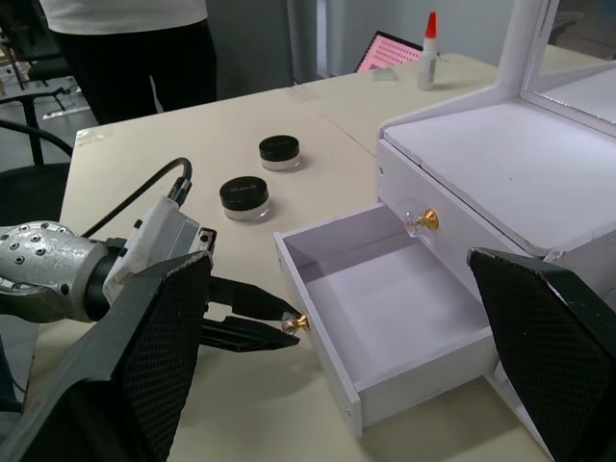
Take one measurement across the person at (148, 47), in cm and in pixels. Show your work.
Real span ≈ 33.8 cm
Endpoints: (68, 63), (210, 35)
Apparent span = √((210 − 68)² + (63 − 35)²) = 145 px
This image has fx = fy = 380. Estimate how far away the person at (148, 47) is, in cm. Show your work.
Distance from the camera = focal length × real span / apparent span = 380 × 33.8 / 145 = 88.6 cm
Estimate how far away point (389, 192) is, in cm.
29.6
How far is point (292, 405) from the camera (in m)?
0.254
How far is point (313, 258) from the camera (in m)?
0.333
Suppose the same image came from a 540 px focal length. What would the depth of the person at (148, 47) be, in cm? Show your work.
Distance from the camera = focal length × real span / apparent span = 540 × 33.8 / 145 = 125.9 cm
